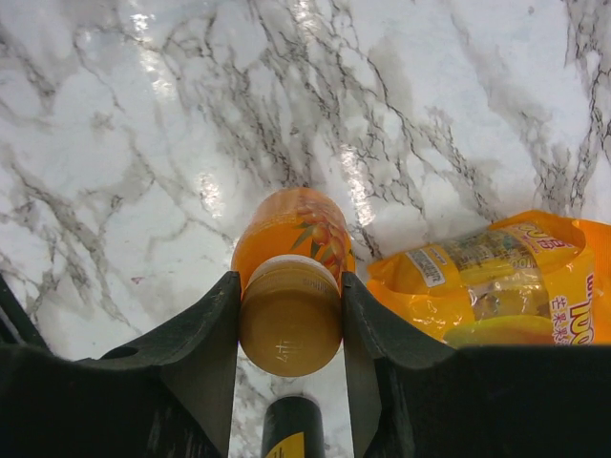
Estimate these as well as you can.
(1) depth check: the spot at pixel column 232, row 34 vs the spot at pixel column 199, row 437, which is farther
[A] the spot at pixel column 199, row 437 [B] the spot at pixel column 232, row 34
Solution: B
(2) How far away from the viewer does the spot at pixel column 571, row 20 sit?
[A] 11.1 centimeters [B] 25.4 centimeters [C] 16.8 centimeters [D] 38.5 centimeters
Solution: B
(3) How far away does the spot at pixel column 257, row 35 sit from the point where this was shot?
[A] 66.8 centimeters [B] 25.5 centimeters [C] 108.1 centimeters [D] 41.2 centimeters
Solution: B
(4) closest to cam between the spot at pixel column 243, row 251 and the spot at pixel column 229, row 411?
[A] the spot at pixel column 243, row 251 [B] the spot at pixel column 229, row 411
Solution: B
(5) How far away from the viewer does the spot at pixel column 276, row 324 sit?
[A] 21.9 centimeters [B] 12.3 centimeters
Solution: B
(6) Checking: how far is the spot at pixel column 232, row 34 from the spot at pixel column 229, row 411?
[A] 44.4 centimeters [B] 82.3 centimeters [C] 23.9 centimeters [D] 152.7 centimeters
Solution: C
